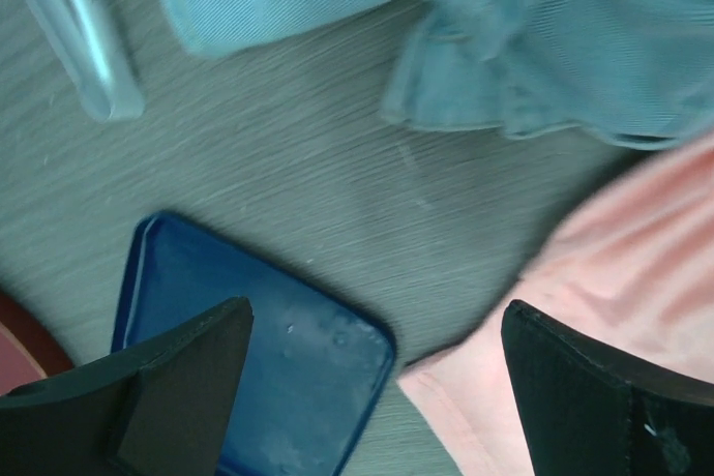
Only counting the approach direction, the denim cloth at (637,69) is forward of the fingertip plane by 0.05 metres.
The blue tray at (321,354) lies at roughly 0.28 metres from the camera.
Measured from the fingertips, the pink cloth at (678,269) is 0.15 metres away.
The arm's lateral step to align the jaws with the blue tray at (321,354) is 0.03 metres to the left.
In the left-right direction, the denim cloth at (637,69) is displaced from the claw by 0.08 metres to the right.
